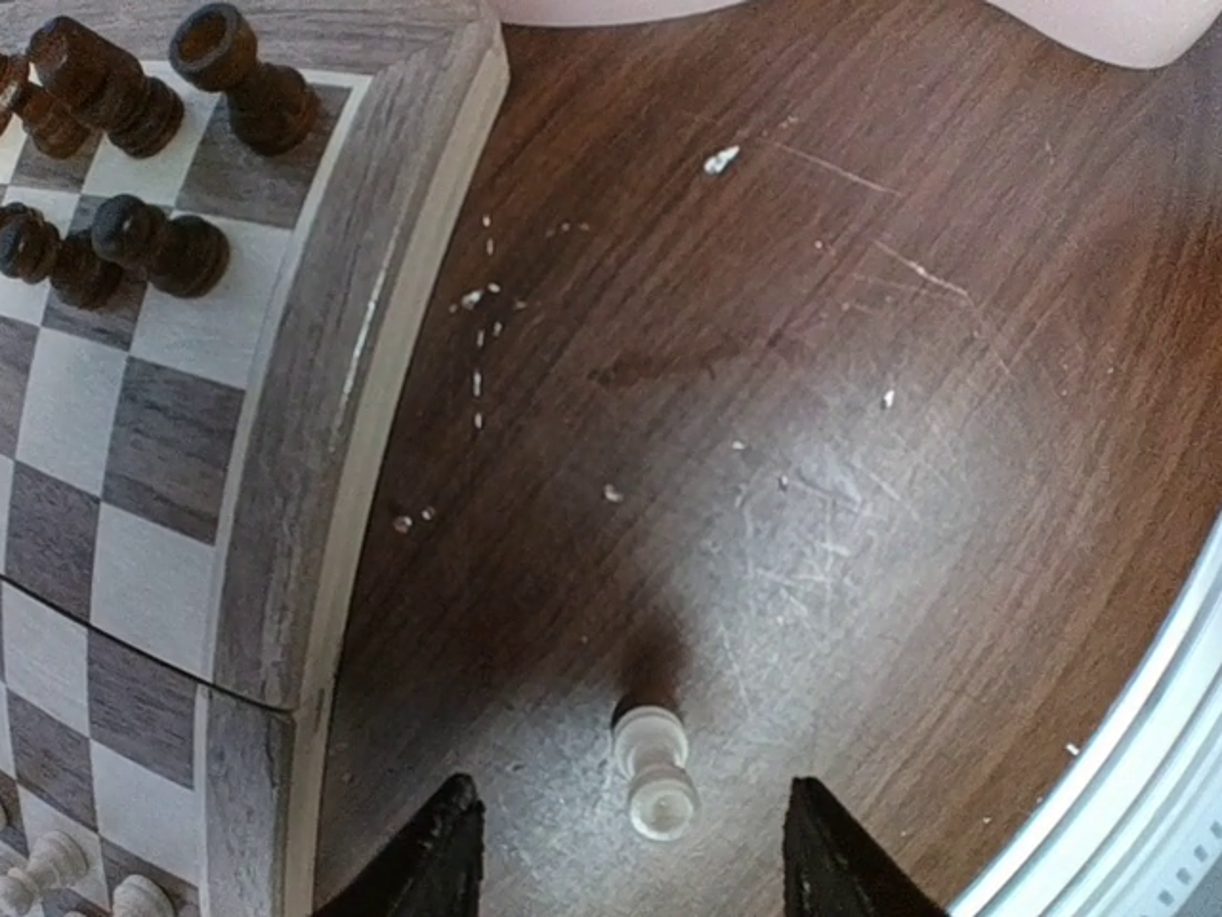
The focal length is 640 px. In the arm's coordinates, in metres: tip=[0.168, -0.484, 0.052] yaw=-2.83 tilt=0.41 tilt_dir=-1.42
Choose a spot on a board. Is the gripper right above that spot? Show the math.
Board: at (193, 444)
Where the gripper would land: (626, 748)
Offset right in the picture ≈ -0.081 m
Offset up in the picture ≈ 0.060 m
Picture right, in the arm's axes = (cos(yaw), sin(yaw)) = (cos(-2.83), sin(-2.83)) = (-0.952, -0.307)
Picture up, in the arm's axes = (-sin(yaw), cos(yaw)) = (0.307, -0.952)
Move = offset right * picture right + offset up * picture up = -0.081 * (-0.952, -0.307) + 0.060 * (0.307, -0.952) = (0.096, -0.032) m
Target = tip + move = (0.168, -0.484) + (0.096, -0.032) = (0.264, -0.516) m
Distance to move = sqrt(0.096^2 + (-0.032)^2) = 0.101 m
Lined up (within 0.02 m)? 0.101 >= 0.02, so no
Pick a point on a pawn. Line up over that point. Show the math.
Pawn: at (180, 253)
Where the gripper would land: (626, 748)
Offset right in the picture ≈ -0.079 m
Offset up in the picture ≈ 0.092 m
Picture right, in the arm's axes = (cos(yaw), sin(yaw)) = (cos(-2.83), sin(-2.83)) = (-0.952, -0.307)
Picture up, in the arm's axes = (-sin(yaw), cos(yaw)) = (0.307, -0.952)
Move = offset right * picture right + offset up * picture up = -0.079 * (-0.952, -0.307) + 0.092 * (0.307, -0.952) = (0.103, -0.063) m
Target = tip + move = (0.168, -0.484) + (0.103, -0.063) = (0.271, -0.547) m
Distance to move = sqrt(0.103^2 + (-0.063)^2) = 0.121 m
Lined up before moving (within 0.02 m)? 0.121 >= 0.02, so no
